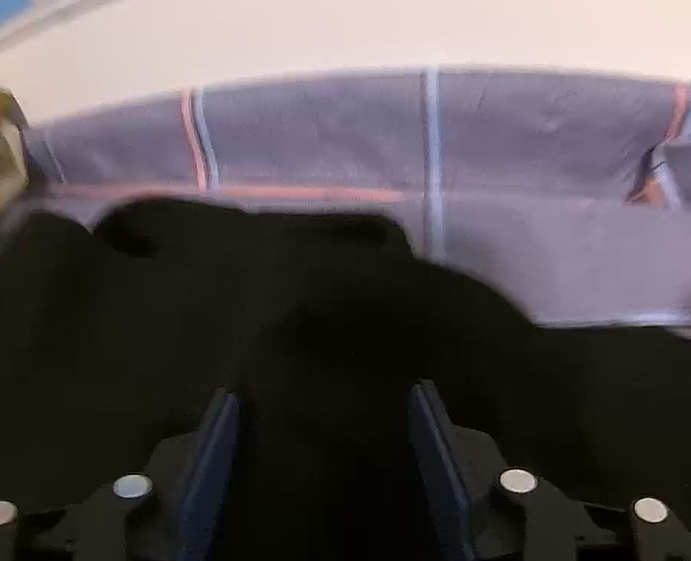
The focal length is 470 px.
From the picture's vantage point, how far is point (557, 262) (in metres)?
0.229

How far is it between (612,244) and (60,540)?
262mm

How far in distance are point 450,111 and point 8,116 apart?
0.391 metres

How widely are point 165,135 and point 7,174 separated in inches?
7.60

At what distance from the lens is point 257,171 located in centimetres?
29.1

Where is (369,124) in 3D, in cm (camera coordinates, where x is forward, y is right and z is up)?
(25.4, 1.4, 8.9)

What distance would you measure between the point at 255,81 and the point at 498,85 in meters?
0.136

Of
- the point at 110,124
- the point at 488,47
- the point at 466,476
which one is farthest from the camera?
the point at 110,124

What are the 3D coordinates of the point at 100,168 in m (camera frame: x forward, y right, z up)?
(0.326, -0.194, 0.090)

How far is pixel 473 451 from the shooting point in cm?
8.8

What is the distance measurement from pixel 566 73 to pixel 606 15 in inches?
1.60

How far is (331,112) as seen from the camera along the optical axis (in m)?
0.257

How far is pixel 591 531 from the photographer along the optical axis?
64 mm

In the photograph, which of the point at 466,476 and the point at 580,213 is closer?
the point at 466,476

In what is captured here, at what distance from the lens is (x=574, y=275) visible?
22.1 cm

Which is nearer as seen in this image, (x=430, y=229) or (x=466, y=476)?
(x=466, y=476)

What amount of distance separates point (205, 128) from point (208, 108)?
0.016 metres

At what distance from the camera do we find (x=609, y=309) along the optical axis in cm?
20.2

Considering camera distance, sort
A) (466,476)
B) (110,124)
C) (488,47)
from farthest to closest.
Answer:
1. (110,124)
2. (488,47)
3. (466,476)

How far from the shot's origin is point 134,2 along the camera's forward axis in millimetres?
244

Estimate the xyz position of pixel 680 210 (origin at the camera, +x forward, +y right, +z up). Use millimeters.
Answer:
(217, 196, 41)

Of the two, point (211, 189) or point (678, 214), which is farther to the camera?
point (211, 189)

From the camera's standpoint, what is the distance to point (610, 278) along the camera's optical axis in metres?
0.212
